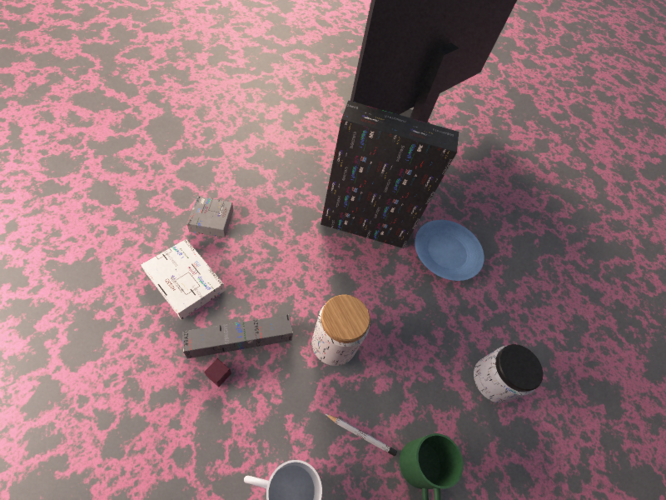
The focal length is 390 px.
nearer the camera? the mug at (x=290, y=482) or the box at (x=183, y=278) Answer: the mug
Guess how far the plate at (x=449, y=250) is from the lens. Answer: about 36.2 in
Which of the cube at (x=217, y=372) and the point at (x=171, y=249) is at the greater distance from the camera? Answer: the point at (x=171, y=249)
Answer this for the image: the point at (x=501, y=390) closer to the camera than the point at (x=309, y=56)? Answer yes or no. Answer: yes
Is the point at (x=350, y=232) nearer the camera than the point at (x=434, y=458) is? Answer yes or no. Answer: no
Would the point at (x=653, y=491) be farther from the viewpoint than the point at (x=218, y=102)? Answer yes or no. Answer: no
